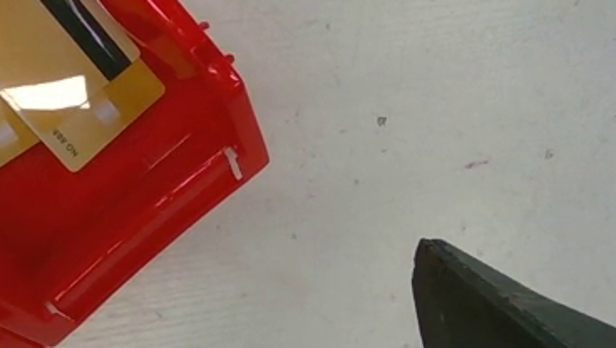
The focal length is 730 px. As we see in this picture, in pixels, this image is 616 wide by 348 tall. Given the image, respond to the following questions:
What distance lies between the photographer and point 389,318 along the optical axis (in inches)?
14.48

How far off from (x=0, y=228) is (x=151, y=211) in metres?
0.07

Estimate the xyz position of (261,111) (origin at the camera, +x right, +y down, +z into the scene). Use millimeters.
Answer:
(-22, -29, 335)

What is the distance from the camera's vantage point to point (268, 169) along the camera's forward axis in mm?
339

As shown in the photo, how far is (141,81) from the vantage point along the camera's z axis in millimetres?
301

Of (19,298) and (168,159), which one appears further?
(168,159)

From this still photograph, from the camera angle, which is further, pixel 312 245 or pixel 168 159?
pixel 312 245

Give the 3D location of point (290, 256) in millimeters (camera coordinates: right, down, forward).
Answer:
(-9, 39, 347)

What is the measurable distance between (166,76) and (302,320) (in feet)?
0.45

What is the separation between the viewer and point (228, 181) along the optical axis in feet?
0.97

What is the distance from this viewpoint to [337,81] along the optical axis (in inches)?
13.59

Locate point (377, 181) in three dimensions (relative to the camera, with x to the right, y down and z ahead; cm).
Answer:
(3.2, 0.4, 35.8)

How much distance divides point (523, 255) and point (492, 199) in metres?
0.04

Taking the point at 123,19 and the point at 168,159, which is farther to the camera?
the point at 168,159

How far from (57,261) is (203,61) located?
11.4 cm

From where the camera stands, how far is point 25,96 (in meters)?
0.28

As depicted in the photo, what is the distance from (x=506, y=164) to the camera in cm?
37.9

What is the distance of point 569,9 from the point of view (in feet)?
1.25

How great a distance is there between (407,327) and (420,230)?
50mm

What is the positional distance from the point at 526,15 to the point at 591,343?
0.30 meters

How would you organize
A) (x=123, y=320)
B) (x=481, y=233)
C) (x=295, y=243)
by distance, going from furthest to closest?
(x=481, y=233)
(x=295, y=243)
(x=123, y=320)

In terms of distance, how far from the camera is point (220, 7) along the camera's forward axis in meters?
0.32

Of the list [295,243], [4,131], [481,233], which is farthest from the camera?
[481,233]
